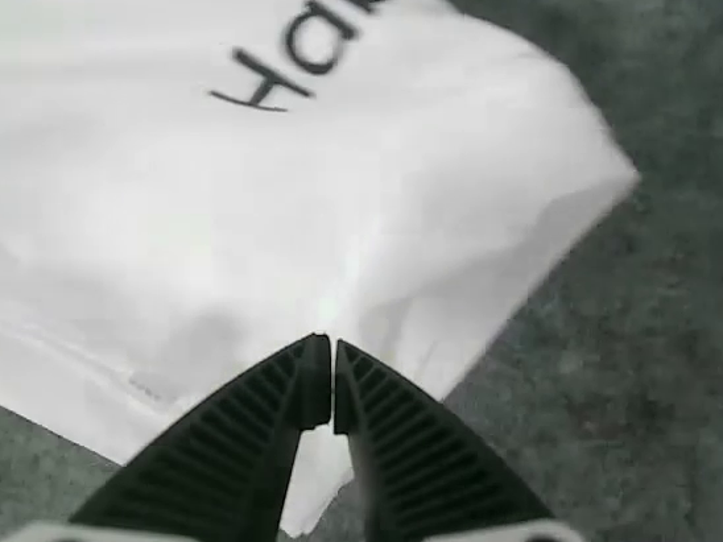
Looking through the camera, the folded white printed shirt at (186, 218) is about 16.1 centimetres away.
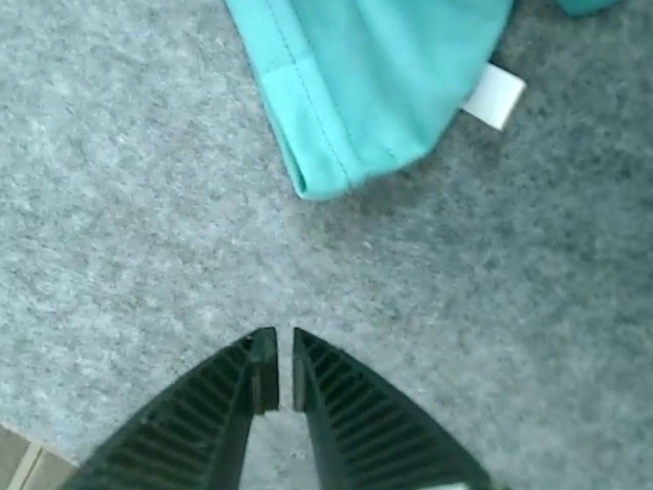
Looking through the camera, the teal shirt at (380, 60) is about 14.9 centimetres away.
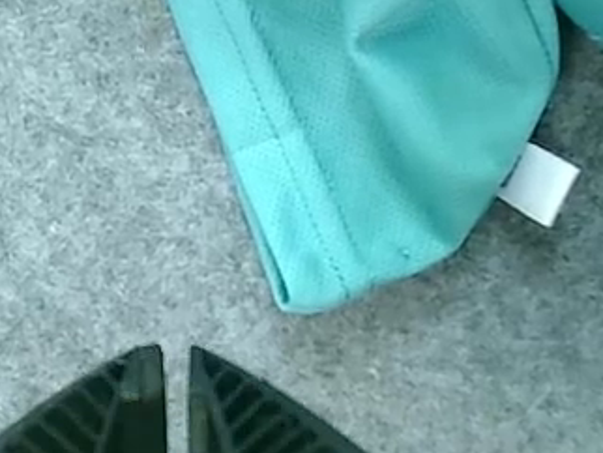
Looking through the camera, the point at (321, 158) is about 19.2 centimetres away.
